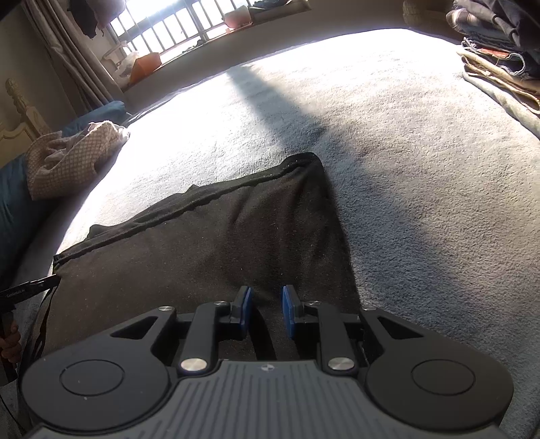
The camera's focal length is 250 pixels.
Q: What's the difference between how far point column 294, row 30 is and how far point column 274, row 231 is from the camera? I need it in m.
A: around 0.965 m
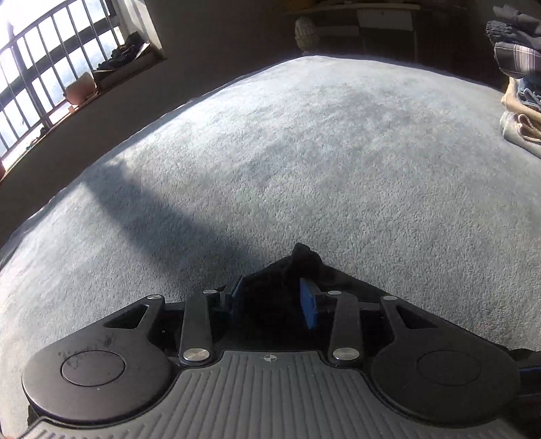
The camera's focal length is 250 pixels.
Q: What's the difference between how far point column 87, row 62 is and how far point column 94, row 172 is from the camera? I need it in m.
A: around 0.697 m
